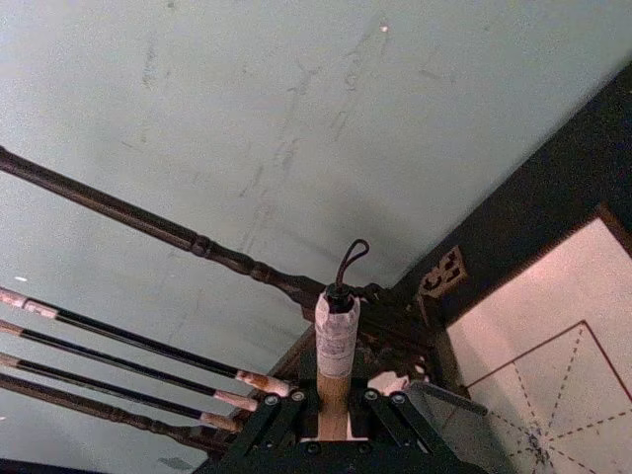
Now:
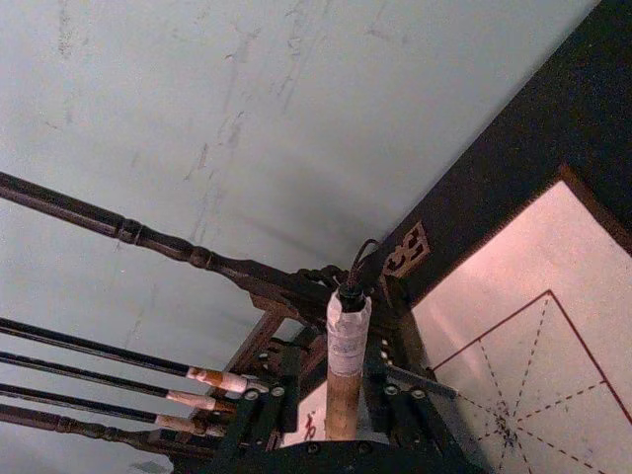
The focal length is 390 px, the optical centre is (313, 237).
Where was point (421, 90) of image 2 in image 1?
[465, 124]
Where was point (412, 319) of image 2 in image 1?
[447, 338]
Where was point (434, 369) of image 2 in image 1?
[467, 387]
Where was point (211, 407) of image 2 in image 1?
[253, 408]
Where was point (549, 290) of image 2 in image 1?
[583, 321]
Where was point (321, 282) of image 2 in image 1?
[364, 299]
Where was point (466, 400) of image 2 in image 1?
[499, 418]
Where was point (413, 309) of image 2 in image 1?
[448, 329]
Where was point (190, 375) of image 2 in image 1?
[238, 377]
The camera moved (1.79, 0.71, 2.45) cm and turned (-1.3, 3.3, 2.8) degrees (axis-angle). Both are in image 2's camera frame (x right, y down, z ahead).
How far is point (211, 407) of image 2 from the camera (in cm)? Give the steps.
Same point in image 1: (253, 408)
Lens distortion: small
Corrected for the turn = (253, 408) rotated by (1.3, -3.3, -2.8) degrees = (239, 402)
Parallax in x = 239 - 211 = 28 px
Pixels from centre = 239 - 313 = -74 px
Depth = (focal length * move right - pixels from centre * move ahead) / parallax = (390 * 1.79 - (-74) * 2.45) / 28 = (698.1 - (-181.3)) / 28 = 879.4 / 28 = 31.4 cm
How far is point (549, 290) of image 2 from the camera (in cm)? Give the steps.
Same point in image 1: (583, 321)
Lens distortion: small
Corrected for the turn = (583, 321) rotated by (1.3, -3.3, -2.8) degrees = (553, 297)
Parallax in y = 297 - 290 = 7 px, too small to triangulate
Depth by eye ≈ 20.2 cm
